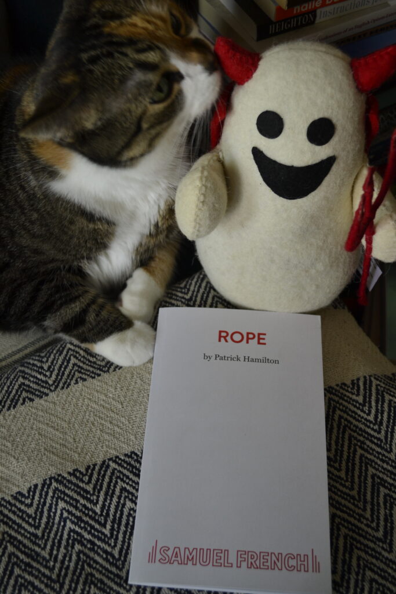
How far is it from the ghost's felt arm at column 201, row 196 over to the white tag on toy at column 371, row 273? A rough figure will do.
I'd say 19 cm.
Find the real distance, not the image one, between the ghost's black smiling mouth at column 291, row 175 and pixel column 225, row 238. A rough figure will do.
I get 9 cm.
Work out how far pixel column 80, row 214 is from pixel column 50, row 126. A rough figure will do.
12 cm or so.
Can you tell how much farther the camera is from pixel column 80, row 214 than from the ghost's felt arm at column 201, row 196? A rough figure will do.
by 9 cm
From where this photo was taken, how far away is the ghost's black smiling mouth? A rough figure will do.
Roughly 44 cm.
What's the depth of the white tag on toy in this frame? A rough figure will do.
The white tag on toy sits about 55 cm away.
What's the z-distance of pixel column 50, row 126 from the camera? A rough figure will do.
Somewhere near 44 cm.
